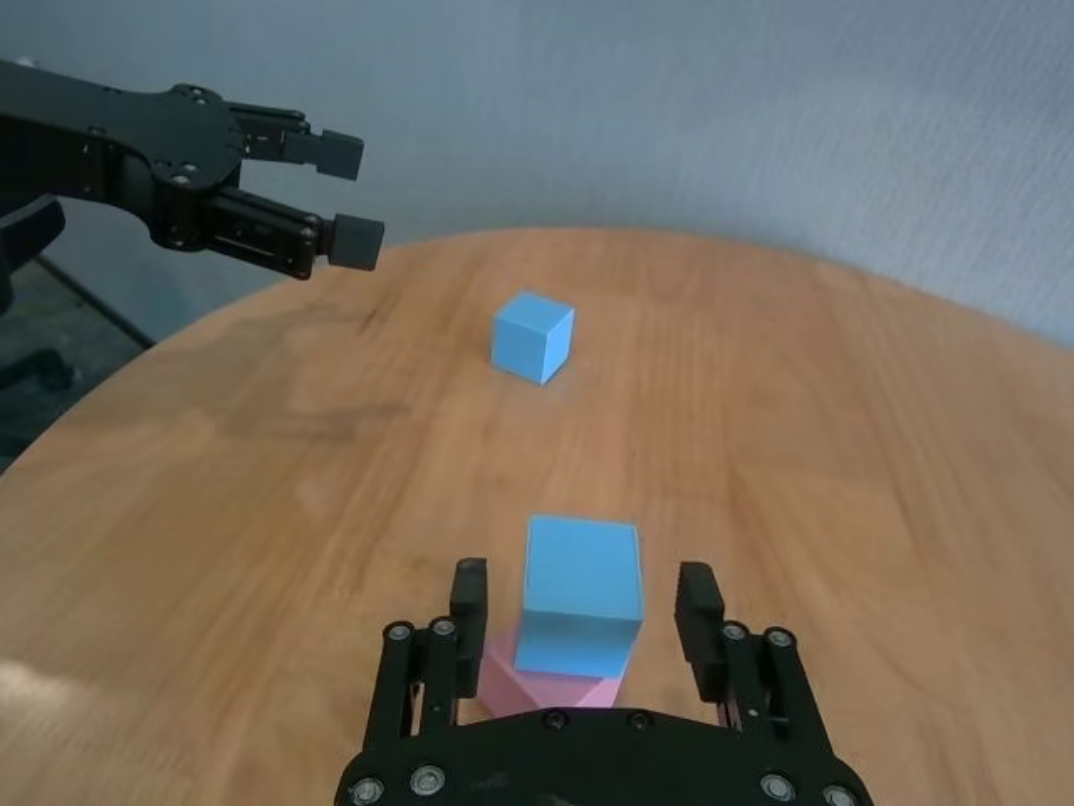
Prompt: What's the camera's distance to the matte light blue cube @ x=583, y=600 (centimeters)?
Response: 16.0

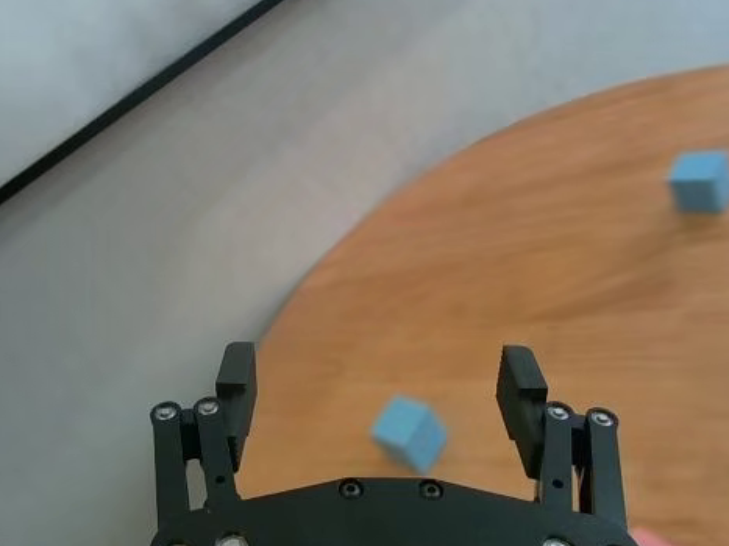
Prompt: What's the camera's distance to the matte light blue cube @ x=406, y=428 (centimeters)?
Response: 36.5

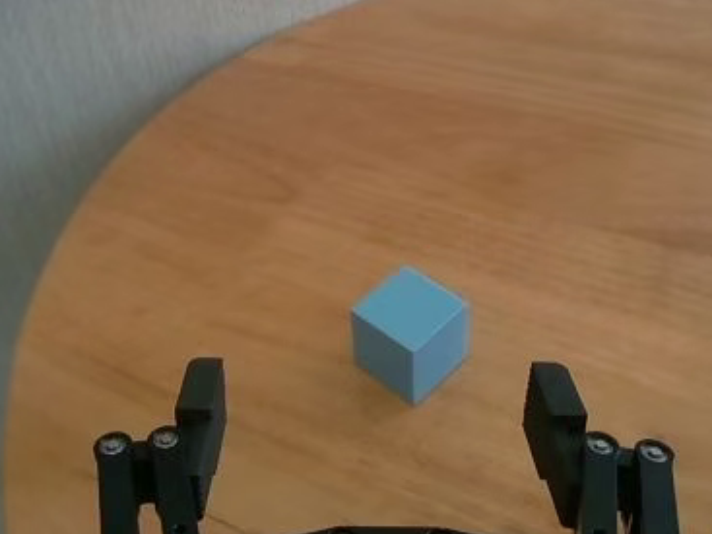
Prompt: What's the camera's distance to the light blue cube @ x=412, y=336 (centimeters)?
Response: 25.8

